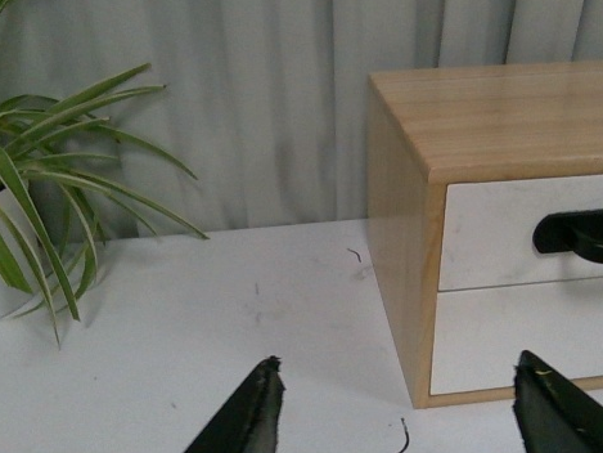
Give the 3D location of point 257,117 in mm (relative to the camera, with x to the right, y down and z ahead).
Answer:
(-50, -125, 601)

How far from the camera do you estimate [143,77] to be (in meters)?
0.574

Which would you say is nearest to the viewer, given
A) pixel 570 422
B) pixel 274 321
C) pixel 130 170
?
pixel 570 422

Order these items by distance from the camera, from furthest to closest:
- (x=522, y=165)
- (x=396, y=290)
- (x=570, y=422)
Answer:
(x=396, y=290) > (x=522, y=165) > (x=570, y=422)

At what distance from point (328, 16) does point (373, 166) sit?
16.7 cm

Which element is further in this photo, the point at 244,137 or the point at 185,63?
the point at 244,137

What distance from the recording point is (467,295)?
342 mm

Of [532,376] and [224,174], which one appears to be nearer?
[532,376]

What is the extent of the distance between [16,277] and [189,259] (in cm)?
20.6

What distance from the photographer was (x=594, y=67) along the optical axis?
51.0cm

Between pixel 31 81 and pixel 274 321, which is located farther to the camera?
pixel 31 81

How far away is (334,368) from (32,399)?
0.257 metres

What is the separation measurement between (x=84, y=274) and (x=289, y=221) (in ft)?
0.827

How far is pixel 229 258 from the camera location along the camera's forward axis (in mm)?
619

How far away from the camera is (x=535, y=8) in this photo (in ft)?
1.736

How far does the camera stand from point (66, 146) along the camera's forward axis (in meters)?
0.596

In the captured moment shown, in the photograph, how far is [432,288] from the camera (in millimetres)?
339

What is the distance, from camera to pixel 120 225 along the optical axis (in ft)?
2.178

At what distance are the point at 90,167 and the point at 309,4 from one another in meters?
0.310

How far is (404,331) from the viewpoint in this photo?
41.5 centimetres

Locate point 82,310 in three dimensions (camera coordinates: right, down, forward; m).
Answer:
(-0.225, 0.087, 0.542)

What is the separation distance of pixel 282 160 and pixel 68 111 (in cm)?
23.5

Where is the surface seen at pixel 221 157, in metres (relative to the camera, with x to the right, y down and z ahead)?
(-0.095, -0.082, 0.627)
